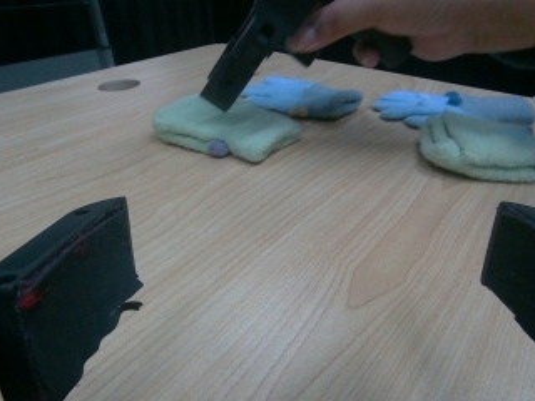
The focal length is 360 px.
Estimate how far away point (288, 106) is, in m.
0.352
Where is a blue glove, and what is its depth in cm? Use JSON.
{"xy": [300, 97], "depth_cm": 36.4}
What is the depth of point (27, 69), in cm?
142.4
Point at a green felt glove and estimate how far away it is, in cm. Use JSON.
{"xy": [248, 132], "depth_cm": 28.0}
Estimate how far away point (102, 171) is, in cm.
26.7
